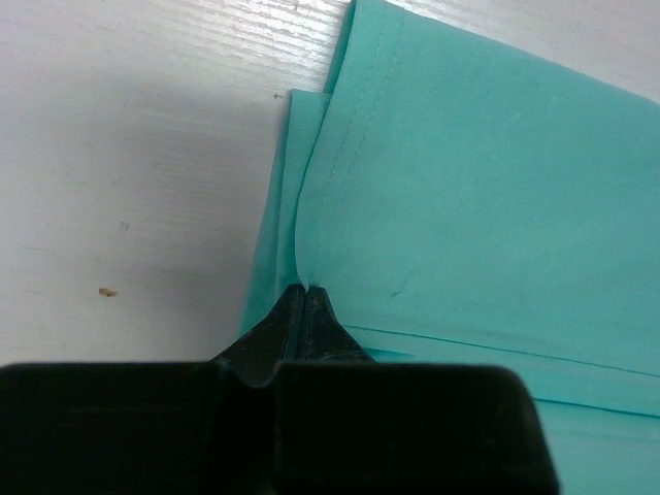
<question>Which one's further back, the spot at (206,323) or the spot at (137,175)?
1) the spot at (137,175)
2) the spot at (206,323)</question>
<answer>2</answer>
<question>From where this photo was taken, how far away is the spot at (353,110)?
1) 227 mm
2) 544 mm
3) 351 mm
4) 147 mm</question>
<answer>4</answer>
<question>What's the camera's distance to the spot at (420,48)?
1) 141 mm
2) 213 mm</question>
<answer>1</answer>
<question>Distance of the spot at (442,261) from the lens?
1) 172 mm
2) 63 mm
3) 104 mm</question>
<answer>1</answer>
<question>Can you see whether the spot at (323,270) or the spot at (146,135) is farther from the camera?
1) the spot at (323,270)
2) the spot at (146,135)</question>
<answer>1</answer>
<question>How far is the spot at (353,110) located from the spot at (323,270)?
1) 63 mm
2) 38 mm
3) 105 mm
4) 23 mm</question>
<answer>1</answer>
